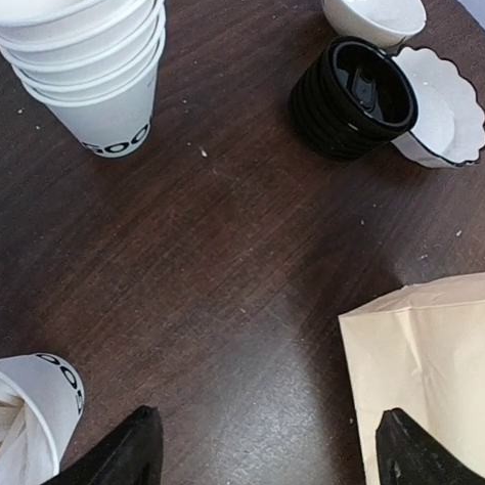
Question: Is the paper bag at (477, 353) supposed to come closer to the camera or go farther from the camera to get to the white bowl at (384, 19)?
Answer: Farther

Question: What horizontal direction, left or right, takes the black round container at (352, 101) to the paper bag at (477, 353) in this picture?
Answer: Right

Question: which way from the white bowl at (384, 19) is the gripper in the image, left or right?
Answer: Left

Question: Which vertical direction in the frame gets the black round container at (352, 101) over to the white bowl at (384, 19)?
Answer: Up

